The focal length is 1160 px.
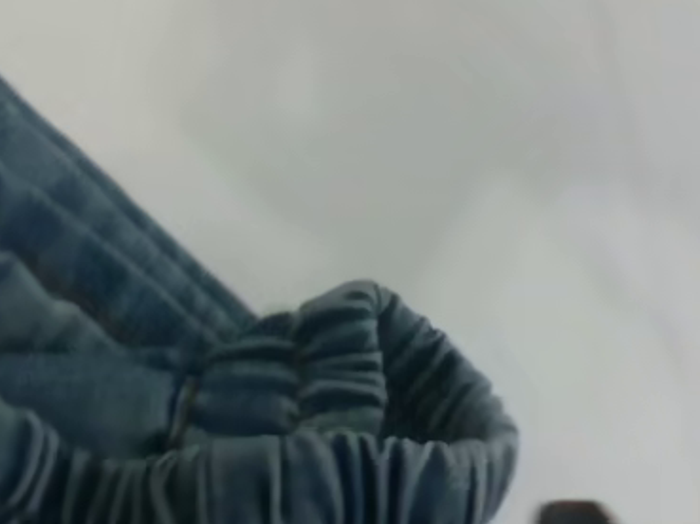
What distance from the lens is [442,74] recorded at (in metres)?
0.32

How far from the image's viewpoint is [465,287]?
0.969 feet

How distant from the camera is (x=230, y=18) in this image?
0.29m

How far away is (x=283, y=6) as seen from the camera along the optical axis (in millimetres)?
301

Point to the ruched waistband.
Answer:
[198,500]
